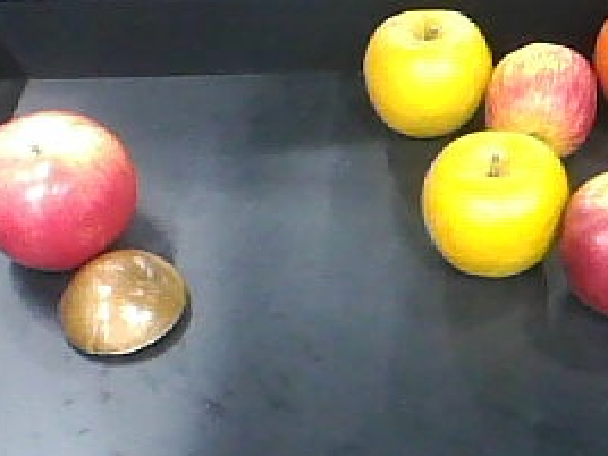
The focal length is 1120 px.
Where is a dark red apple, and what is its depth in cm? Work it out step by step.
Pixel: (51, 175)
Endpoints: (11, 118), (95, 253)
Apparent size = sqrt((95 - 11)^2 + (253 - 118)^2) = 159 px
Physical size ≈ 9.2 cm
Depth = focal length * physical size / apparent size = 1120 * 9.2 / 159 = 64.8 cm
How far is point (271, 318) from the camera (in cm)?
63.5
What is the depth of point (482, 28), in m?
0.76
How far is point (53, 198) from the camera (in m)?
0.62
